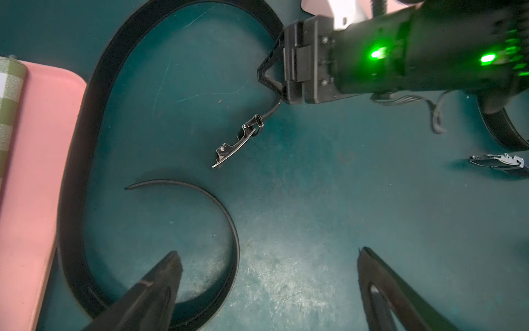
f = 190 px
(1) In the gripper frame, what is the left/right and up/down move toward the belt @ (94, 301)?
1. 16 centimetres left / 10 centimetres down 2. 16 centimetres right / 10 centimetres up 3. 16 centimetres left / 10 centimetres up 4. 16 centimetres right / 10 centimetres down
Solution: 1. 16 centimetres left / 10 centimetres down
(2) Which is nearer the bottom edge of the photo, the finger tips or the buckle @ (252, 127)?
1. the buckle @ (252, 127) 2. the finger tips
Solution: 2. the finger tips
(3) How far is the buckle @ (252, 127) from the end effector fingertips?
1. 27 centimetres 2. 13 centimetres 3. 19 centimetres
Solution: 3. 19 centimetres
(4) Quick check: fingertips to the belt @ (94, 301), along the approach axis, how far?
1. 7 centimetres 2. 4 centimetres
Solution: 2. 4 centimetres
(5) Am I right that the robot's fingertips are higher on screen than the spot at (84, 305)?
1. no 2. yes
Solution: 2. yes
